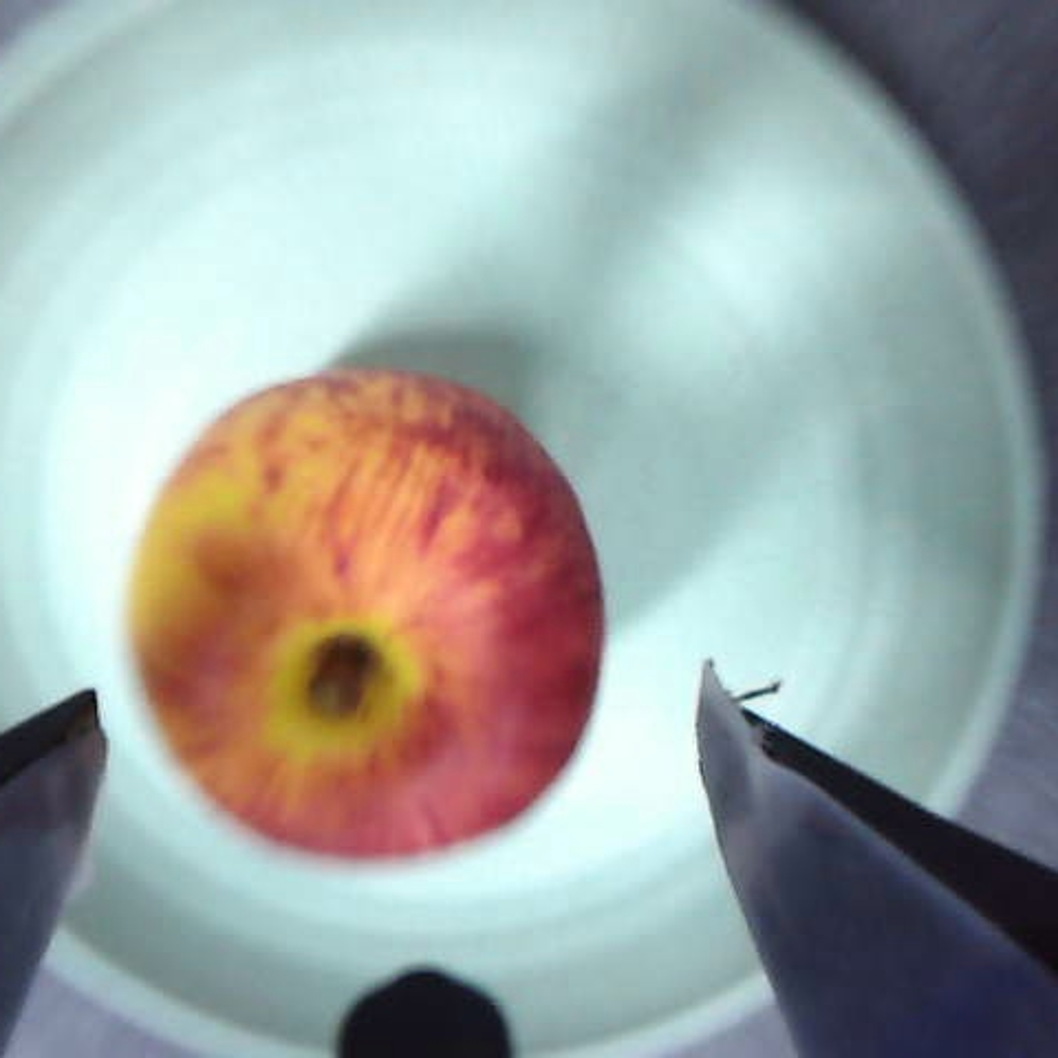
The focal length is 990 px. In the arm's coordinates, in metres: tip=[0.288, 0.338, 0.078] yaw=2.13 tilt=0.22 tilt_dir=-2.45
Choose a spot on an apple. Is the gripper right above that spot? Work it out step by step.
Apple: pixel (364, 600)
Spot straight below the gripper: (408, 717)
Gap right in the picture ≈ -0.006 m
Gap up in the picture ≈ 0.019 m
Picture right, in the arm's axes = (cos(yaw), sin(yaw)) = (cos(2.13), sin(2.13)) = (-0.531, 0.848)
Picture up, in the arm's axes = (-sin(yaw), cos(yaw)) = (-0.848, -0.531)
Move = gap right × picture right + gap up × picture up = -0.006 × (-0.531, 0.848) + 0.019 × (-0.848, -0.531) = (-0.013, -0.015) m
Target = tip + move = (0.288, 0.338) + (-0.013, -0.015) = (0.275, 0.323) m
Distance to move = √((-0.013)² + (-0.015)²) = 0.01985 m
Lined up (within 0.02 m)? 0.01985 < 0.02, so yes
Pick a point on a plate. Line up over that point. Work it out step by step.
Plate: pixel (644, 219)
Spot straight below the gripper: (408, 717)
Gap right in the picture ≈ 0.038 m
Gap up in the picture ≈ 0.073 m
Picture right, in the arm's axes = (cos(yaw), sin(yaw)) = (cos(2.13), sin(2.13)) = (-0.531, 0.848)
Picture up, in the arm's axes = (-sin(yaw), cos(yaw)) = (-0.848, -0.531)
Move = gap right × picture right + gap up × picture up = 0.038 × (-0.531, 0.848) + 0.073 × (-0.848, -0.531) = (-0.082, -0.007) m
Target = tip + move = (0.288, 0.338) + (-0.082, -0.007) = (0.206, 0.331) m
Distance to move = √((-0.082)² + (-0.007)²) = 0.082 m
Lined up before moving (within 0.02 m)? 0.082 ≥ 0.02, so no
